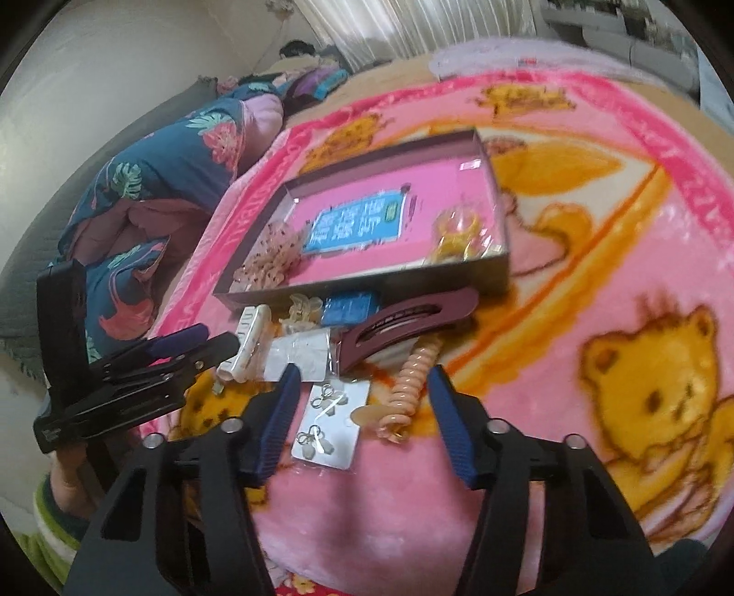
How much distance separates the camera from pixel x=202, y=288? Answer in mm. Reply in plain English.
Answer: Depth: 412 mm.
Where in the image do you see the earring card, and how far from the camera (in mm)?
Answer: x=328, y=433, 164 mm
